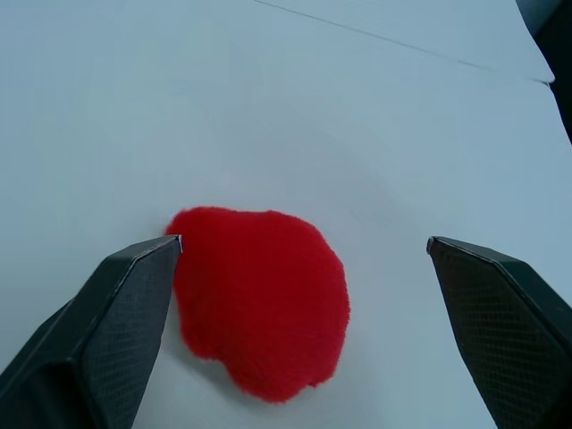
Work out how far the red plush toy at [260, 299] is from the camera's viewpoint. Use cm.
11.2 cm
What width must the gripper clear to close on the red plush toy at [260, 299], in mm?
58 mm
